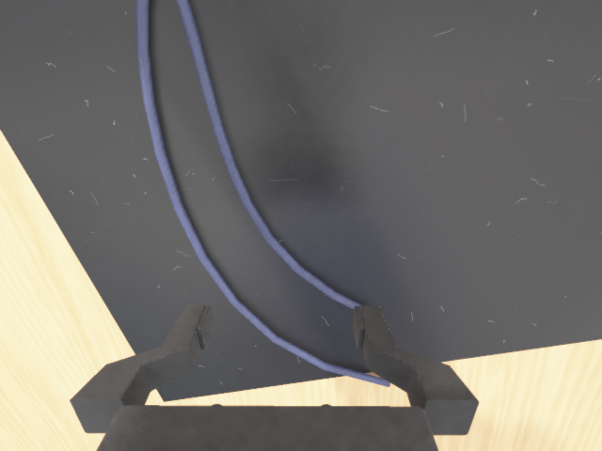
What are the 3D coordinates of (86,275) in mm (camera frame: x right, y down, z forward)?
(-181, 42, 270)

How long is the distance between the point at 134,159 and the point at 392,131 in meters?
0.179

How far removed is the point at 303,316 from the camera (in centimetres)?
28.0

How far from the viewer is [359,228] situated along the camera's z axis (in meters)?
0.243

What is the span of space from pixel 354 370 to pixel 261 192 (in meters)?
0.193

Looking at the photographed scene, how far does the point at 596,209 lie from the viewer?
232mm

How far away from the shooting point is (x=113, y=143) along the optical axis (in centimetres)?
22.2

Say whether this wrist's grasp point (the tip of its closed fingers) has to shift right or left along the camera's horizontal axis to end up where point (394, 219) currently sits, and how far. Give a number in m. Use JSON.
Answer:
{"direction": "right", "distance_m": 0.078}

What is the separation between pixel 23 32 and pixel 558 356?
47.7 centimetres

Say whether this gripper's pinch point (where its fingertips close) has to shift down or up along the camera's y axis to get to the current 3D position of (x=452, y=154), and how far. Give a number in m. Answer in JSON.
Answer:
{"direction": "up", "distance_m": 0.092}

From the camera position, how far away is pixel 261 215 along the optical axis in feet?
0.791

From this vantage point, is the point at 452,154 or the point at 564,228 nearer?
the point at 452,154

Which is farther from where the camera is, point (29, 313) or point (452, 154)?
point (29, 313)

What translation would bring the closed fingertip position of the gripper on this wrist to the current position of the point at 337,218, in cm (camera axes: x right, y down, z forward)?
(3.6, -4.9, 8.5)

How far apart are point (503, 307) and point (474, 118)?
162 millimetres

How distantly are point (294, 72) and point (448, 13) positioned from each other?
9.4 cm

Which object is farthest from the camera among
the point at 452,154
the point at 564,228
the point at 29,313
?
the point at 29,313

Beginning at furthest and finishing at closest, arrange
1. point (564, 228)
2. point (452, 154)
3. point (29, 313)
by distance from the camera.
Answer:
point (29, 313) → point (564, 228) → point (452, 154)

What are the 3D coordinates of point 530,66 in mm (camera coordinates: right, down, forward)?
(139, -97, 195)

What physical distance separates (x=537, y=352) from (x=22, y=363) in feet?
1.606

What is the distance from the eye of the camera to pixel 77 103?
0.211 m

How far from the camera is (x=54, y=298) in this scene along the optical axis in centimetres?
28.1

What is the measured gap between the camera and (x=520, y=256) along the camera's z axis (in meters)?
0.250

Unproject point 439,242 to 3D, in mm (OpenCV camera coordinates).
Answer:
(106, 13, 247)

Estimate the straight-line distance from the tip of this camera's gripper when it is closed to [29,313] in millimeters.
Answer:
273

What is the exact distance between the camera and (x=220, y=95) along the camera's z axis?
8.14 inches

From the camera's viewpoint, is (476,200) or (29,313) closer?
(476,200)
